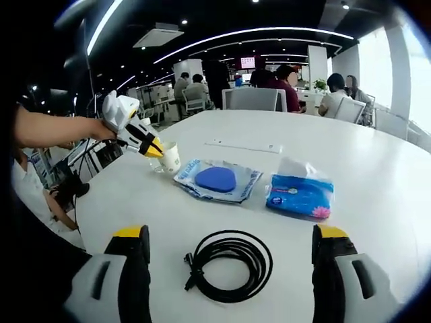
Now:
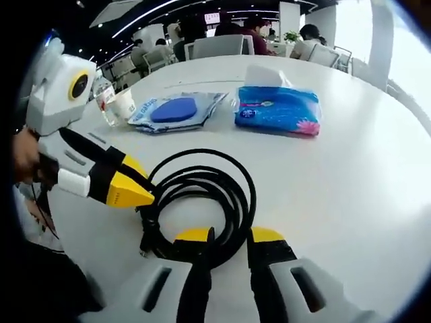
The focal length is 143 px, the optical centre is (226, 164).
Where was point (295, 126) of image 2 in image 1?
[311, 213]
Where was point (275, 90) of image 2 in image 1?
[301, 180]
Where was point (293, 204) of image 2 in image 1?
[295, 271]
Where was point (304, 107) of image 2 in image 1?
[321, 196]
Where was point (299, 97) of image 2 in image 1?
[319, 187]
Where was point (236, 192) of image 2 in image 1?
[260, 260]
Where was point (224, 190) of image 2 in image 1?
[252, 257]
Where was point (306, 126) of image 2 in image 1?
[320, 212]
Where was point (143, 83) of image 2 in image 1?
[183, 128]
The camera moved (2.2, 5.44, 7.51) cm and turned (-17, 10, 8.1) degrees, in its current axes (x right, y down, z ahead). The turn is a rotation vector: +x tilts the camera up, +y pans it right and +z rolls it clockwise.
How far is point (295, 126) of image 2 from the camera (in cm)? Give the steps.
Match in image 1: (311, 213)
Lens distortion: too large to triangulate
Depth ~ 18.9 cm
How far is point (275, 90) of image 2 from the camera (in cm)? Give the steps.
Match in image 1: (301, 180)
Lens distortion: too large to triangulate
Depth ~ 19.8 cm
